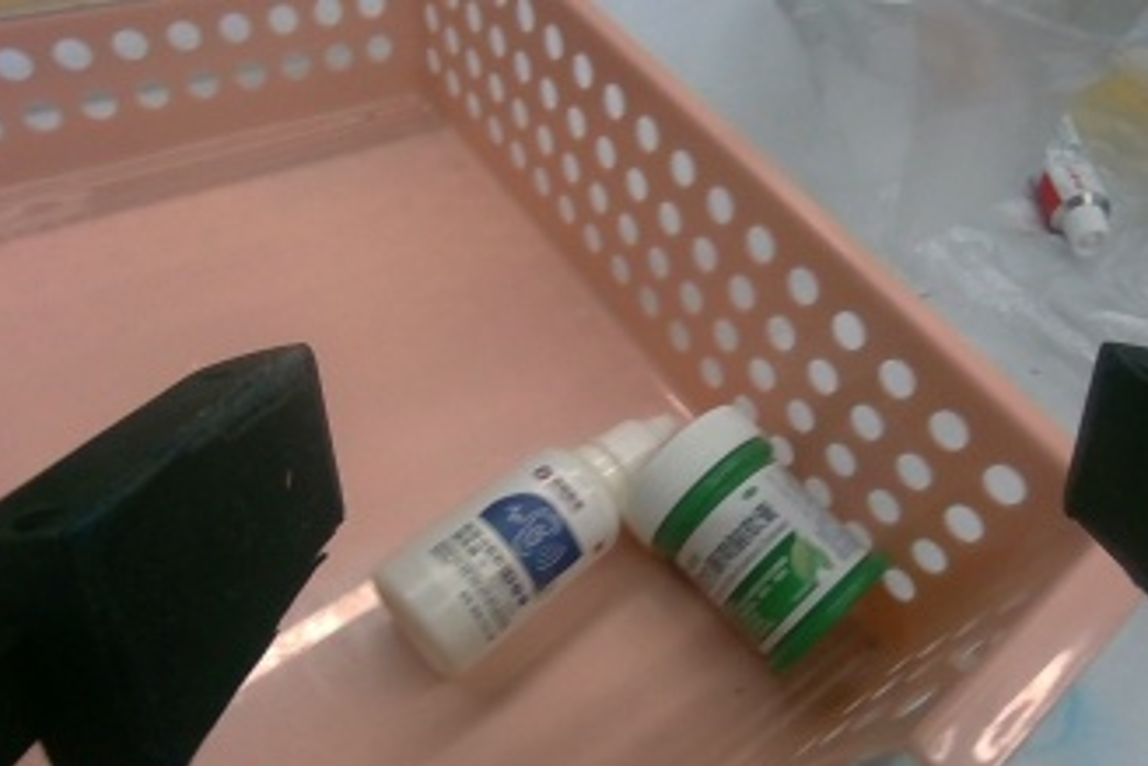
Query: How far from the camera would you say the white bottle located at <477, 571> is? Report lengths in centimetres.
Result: 16.5 centimetres.
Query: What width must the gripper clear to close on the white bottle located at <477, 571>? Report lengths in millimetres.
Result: 28 millimetres.
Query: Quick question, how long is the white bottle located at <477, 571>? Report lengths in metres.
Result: 0.082 metres.
